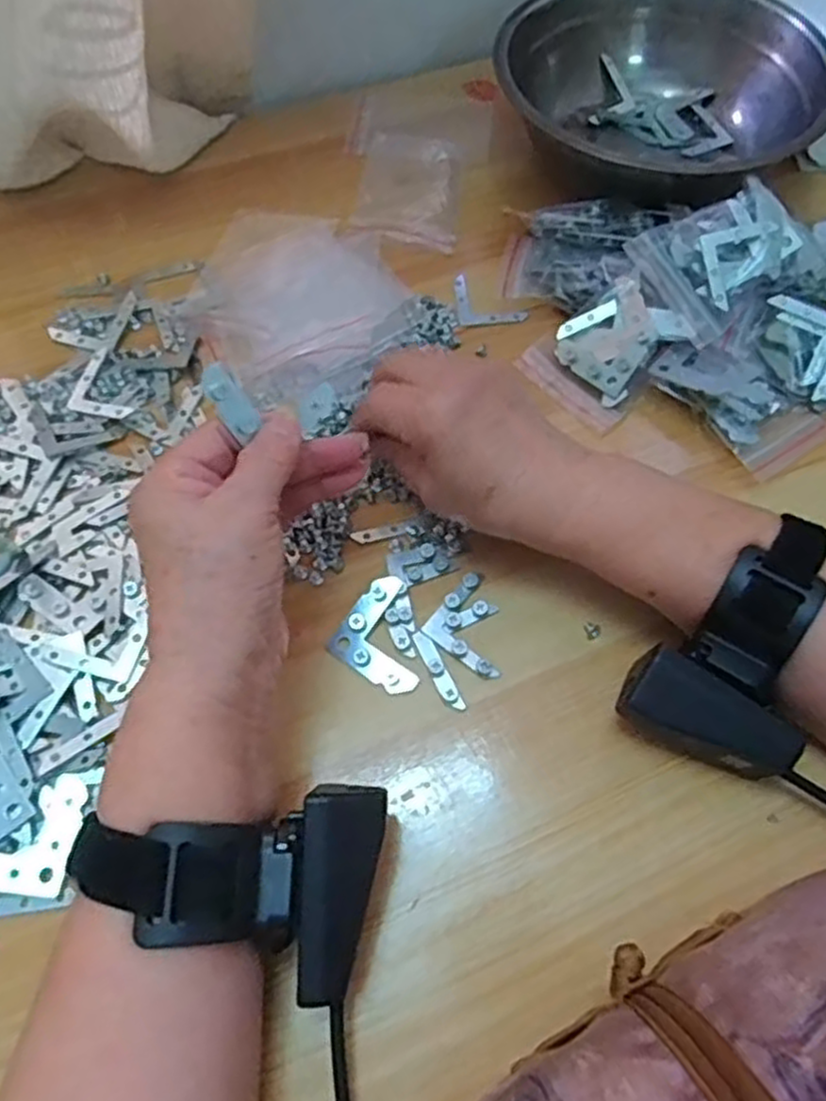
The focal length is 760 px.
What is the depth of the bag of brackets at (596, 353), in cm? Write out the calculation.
Edge pixels: (636, 279), (539, 386)
Actual span ≈ 8.1 cm
Span in the image = √((636 − 539)² + (386 − 279)²) = 144 px
Distance from the camera = focal length × actual span ÷ span in the image = 760 × 8.1 ÷ 144 = 42.8 cm
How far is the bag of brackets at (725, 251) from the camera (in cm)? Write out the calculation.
Edge pixels: (655, 303), (783, 205)
Actual span ≈ 8.9 cm
Span in the image = √((783 − 655)² + (303 − 205)²) = 161 px
Distance from the camera = focal length × actual span ÷ span in the image = 760 × 8.9 ÷ 161 = 42.0 cm
